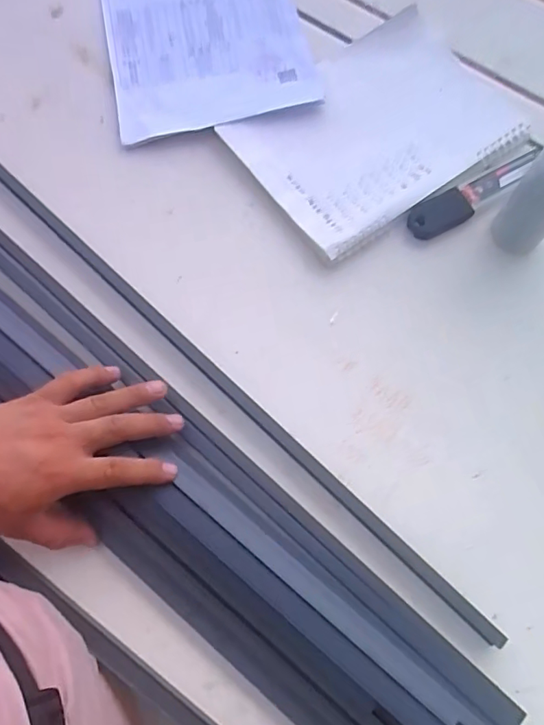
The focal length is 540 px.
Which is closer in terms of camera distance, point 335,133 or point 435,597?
point 435,597

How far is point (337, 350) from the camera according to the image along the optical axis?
48.1 cm

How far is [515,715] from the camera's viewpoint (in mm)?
375

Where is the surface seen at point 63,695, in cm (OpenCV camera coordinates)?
(-12.4, 19.8, 31.3)

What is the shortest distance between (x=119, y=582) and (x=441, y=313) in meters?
0.361

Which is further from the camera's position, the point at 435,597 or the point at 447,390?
the point at 447,390

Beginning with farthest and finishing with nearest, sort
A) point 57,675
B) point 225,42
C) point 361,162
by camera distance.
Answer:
1. point 225,42
2. point 361,162
3. point 57,675

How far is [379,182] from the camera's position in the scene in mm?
517

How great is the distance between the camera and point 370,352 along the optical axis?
0.481m

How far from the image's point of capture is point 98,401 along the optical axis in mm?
405

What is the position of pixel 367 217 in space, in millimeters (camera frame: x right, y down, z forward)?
(89, -134, 504)

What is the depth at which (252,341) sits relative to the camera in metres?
0.486

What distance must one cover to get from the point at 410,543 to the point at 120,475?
0.236m

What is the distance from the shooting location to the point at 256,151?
1.728 feet

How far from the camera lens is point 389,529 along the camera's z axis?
43.4cm

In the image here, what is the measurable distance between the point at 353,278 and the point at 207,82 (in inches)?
10.44

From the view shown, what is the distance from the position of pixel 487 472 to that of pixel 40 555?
1.205 feet

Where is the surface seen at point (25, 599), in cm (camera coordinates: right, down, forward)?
(-16.7, 16.1, 35.9)

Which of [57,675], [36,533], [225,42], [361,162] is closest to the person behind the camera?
[57,675]

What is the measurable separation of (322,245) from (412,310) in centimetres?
10.2

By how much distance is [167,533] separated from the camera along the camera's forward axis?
0.399 m

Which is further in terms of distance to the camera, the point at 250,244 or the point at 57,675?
the point at 250,244

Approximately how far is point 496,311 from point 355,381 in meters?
0.147
